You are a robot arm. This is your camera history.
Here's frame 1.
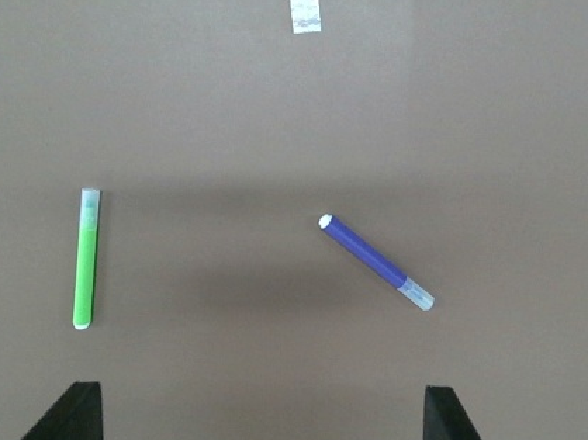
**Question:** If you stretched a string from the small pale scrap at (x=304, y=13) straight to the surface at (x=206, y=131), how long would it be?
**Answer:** Approx. 132 mm.

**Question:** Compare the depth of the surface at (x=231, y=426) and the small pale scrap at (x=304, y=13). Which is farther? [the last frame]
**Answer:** The surface at (x=231, y=426).

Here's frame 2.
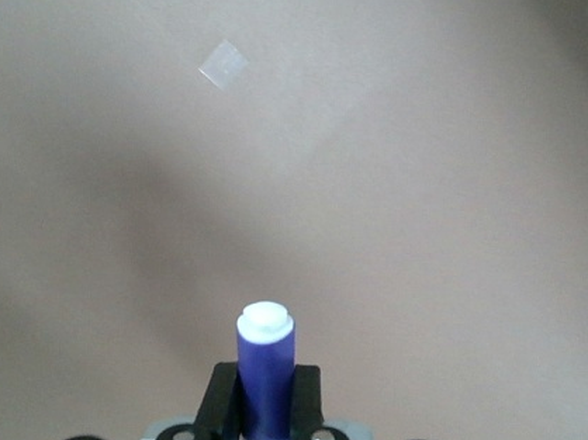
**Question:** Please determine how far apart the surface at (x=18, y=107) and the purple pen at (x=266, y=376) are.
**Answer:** Approx. 331 mm.

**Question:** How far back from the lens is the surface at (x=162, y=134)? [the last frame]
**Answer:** Approx. 403 mm.

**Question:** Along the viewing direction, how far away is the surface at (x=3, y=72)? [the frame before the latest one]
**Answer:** Approx. 461 mm.

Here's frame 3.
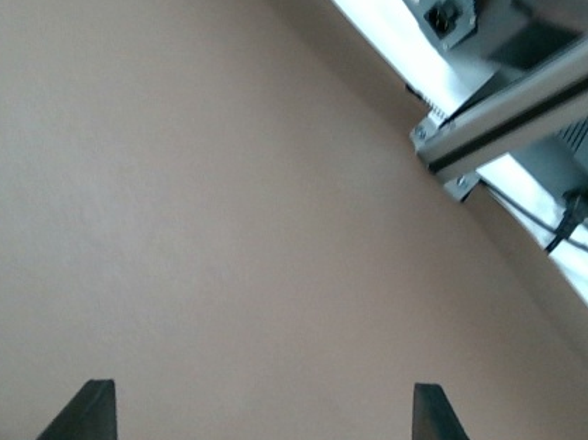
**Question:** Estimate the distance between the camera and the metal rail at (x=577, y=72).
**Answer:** Approx. 317 mm.

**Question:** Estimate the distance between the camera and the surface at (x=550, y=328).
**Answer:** Approx. 486 mm.

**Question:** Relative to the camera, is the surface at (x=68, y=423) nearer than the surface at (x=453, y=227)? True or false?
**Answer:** True.

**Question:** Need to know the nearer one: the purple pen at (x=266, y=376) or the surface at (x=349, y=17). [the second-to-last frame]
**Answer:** The purple pen at (x=266, y=376).

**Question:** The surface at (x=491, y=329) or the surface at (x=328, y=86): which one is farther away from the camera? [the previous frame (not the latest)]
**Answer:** The surface at (x=491, y=329).

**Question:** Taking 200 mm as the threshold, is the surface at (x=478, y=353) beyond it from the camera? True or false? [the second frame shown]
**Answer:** True.

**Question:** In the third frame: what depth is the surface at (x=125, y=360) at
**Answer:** Approx. 368 mm.

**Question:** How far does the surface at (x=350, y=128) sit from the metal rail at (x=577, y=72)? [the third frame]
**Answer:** Approx. 190 mm.

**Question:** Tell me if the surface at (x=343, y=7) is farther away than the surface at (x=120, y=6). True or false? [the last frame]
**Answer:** True.

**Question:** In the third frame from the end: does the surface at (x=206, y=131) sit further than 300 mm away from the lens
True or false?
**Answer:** True.

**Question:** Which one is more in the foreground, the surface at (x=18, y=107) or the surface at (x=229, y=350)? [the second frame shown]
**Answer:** The surface at (x=18, y=107).

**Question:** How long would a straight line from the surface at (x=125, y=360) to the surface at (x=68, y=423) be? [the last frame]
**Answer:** Approx. 252 mm.

